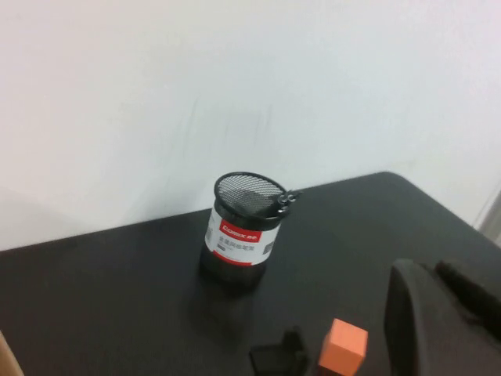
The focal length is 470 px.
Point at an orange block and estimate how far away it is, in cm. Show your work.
Pixel: (342, 348)
Edge pixels: (324, 340), (364, 357)
Size in the image = √((364 - 324)² + (357 - 340)²) = 43 px
True size ≈ 4.1 cm
Distance = focal length · true size / size in the image = 470 · 4.1 / 43 = 44.8 cm
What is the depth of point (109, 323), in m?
0.46
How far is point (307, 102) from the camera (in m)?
0.64
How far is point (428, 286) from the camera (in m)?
0.09
